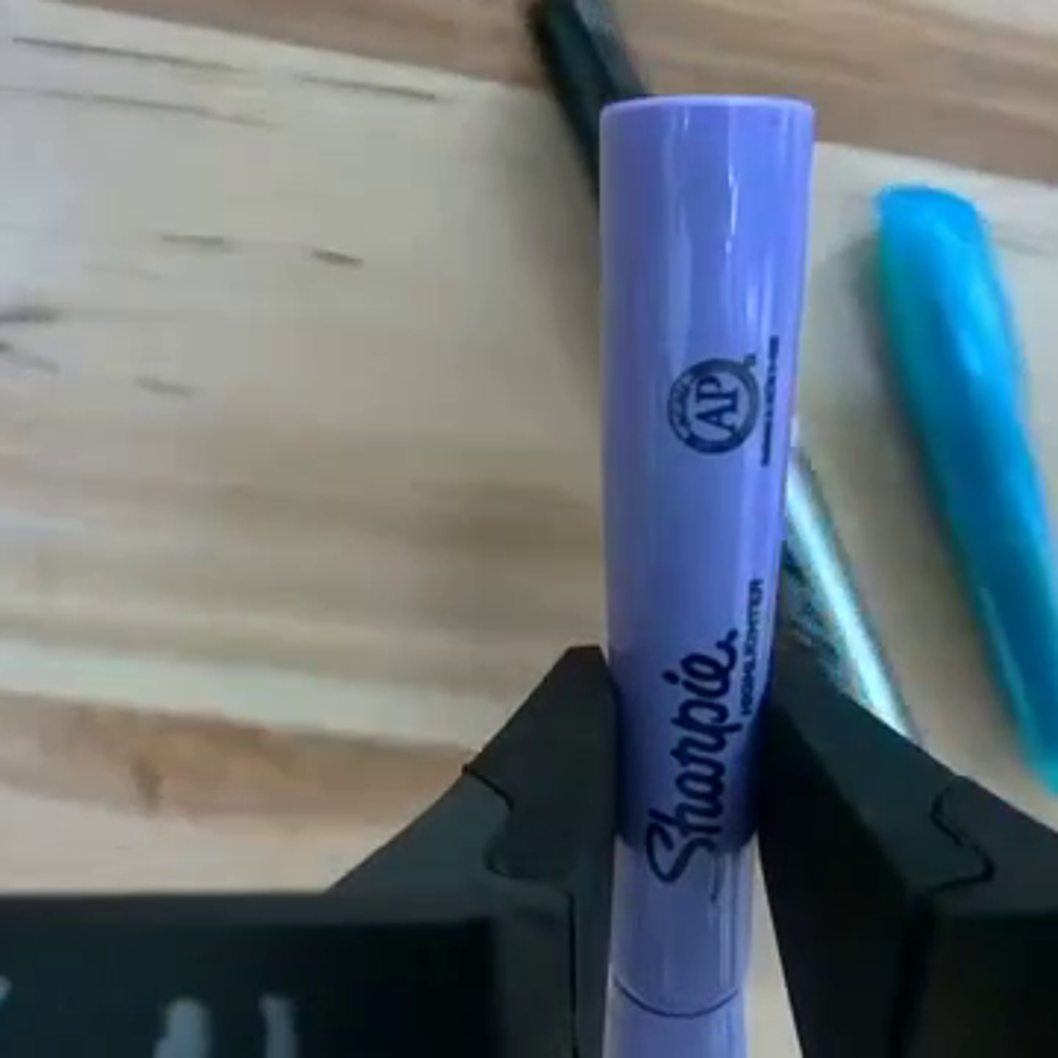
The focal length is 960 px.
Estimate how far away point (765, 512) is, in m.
0.081
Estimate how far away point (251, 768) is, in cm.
14.2
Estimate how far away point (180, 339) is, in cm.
12.3
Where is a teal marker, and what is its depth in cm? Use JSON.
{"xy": [941, 292], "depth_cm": 11.3}
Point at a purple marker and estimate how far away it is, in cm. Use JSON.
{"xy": [706, 157], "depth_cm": 7.1}
